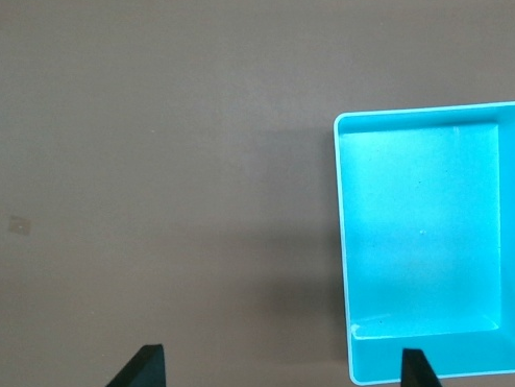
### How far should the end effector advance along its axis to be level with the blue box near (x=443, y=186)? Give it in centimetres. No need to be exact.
39 cm

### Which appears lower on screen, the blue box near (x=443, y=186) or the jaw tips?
the jaw tips

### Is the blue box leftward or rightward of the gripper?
right

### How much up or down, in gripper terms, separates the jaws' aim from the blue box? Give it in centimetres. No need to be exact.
up 5 cm

